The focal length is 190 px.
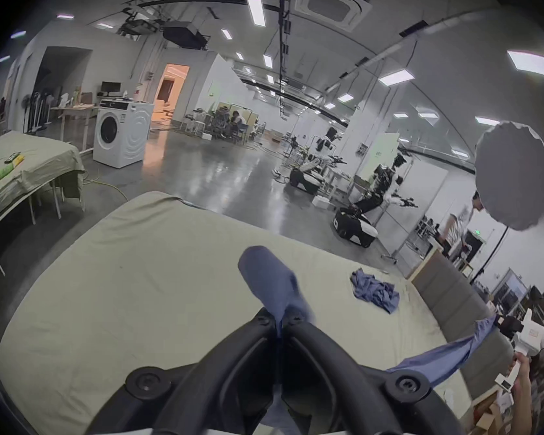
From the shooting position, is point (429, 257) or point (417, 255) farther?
point (417, 255)

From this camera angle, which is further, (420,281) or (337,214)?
(337,214)

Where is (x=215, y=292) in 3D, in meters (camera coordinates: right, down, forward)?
(-0.181, 0.234, 0.535)

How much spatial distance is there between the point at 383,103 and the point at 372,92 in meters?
0.508

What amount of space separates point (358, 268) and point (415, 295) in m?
0.583

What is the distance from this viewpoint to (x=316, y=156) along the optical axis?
3909 mm

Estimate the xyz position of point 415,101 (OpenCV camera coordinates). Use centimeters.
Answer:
(553.9, -473.9, 487.8)

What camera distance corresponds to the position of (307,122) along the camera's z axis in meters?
6.724

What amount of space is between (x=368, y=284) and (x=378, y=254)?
225.4 centimetres

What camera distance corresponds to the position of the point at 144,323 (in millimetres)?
343

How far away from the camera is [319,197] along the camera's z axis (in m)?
3.463

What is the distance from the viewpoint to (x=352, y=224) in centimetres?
251.6

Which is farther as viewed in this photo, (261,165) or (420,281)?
(261,165)

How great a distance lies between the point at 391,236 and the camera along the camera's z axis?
9.384 ft

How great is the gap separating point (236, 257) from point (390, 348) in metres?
0.764

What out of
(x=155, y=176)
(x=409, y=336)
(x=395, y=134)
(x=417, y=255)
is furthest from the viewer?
(x=417, y=255)

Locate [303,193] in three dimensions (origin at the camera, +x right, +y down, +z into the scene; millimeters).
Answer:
(678, -525, 3938)

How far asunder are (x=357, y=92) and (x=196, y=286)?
778.3 centimetres

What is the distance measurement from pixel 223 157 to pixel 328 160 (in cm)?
231.3

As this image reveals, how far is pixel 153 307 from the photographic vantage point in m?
0.394

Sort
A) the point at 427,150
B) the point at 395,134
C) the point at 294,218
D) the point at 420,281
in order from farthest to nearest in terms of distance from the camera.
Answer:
the point at 427,150 > the point at 395,134 > the point at 294,218 > the point at 420,281

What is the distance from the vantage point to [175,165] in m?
2.607

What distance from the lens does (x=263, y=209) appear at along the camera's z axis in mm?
2438
